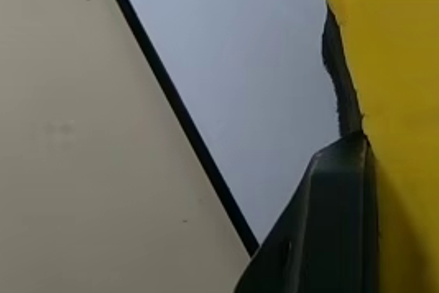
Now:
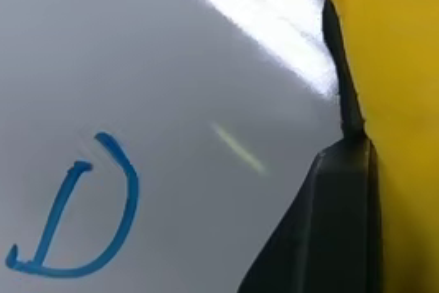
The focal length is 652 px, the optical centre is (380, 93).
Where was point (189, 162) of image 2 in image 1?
hidden
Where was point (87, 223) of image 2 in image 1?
hidden
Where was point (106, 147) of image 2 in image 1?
out of view
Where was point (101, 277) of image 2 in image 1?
hidden
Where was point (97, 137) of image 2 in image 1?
out of view
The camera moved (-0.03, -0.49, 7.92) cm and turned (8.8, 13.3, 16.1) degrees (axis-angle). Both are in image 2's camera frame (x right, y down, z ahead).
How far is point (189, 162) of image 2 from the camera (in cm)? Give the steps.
Match in image 1: hidden, so can't triangulate
Depth by eye ≈ 13.0 cm
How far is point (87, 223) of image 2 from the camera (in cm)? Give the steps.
Match in image 1: hidden, so can't triangulate
Depth by eye ≈ 12.9 cm
